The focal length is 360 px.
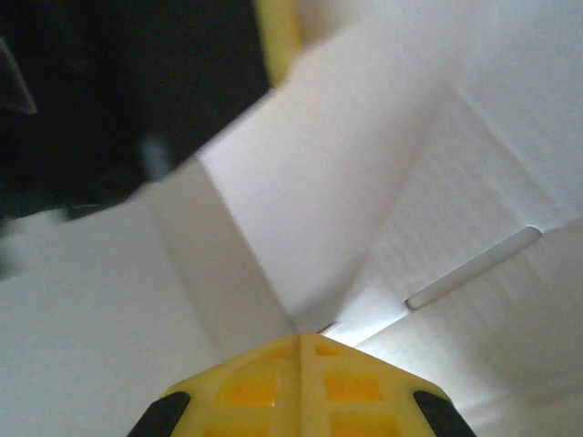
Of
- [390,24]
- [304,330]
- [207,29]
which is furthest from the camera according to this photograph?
[304,330]

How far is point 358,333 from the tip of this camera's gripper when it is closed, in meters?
0.03

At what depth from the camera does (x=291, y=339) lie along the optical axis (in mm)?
86

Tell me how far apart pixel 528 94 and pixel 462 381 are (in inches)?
2.98

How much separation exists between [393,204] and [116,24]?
0.266ft

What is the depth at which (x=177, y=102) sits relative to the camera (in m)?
0.08

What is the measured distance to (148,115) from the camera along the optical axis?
0.07 meters

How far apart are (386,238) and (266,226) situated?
0.162 feet

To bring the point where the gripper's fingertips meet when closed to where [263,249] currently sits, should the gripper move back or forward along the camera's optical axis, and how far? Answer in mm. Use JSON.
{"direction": "forward", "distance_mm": 49}

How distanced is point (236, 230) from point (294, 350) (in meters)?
0.08

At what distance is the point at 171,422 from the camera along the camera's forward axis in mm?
56

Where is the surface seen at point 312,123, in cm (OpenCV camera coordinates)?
(0.7, -3.3, 12.2)

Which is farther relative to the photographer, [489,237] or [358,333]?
[358,333]

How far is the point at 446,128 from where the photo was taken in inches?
3.74

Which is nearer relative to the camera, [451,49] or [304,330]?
[451,49]

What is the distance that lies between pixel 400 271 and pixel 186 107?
7.4 centimetres

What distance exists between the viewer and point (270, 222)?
139mm

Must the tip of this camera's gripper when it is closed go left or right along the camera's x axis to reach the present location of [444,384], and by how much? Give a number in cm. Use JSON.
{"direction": "right", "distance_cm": 4.2}

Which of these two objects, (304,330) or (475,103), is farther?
(304,330)

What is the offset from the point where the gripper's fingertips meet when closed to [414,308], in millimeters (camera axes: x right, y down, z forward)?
(34, -9, 12)

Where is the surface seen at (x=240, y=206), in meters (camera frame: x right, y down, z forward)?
(-0.021, -0.007, 0.148)

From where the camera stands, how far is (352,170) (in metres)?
0.11

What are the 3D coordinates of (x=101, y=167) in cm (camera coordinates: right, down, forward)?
(-4.0, -1.2, 7.6)

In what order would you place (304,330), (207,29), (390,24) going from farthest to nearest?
(304,330) → (390,24) → (207,29)

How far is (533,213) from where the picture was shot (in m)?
0.08

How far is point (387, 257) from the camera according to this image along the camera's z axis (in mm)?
109

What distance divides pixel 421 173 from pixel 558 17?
0.04 m
